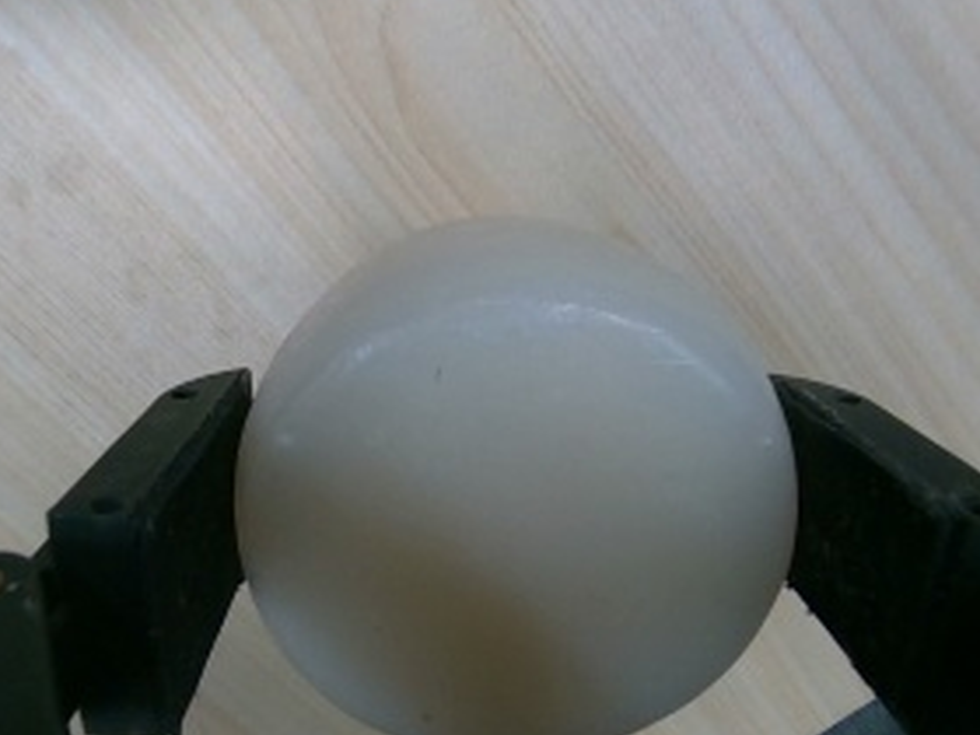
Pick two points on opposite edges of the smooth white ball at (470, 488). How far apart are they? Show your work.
Real size ≈ 5.8 cm
Opposite edges: (239, 488), (792, 488)
Size in pixels = 792 − 239 = 553 px
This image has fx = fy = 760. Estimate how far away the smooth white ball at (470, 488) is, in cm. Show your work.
Depth = focal length × real size ÷ size in pixels = 760 × 5.8 ÷ 553 = 8.0 cm
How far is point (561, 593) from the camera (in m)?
0.077
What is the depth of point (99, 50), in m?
0.147
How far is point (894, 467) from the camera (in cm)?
7.4
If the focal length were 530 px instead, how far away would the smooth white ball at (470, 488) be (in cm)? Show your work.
Depth = focal length × real size ÷ size in pixels = 530 × 5.8 ÷ 553 = 5.6 cm
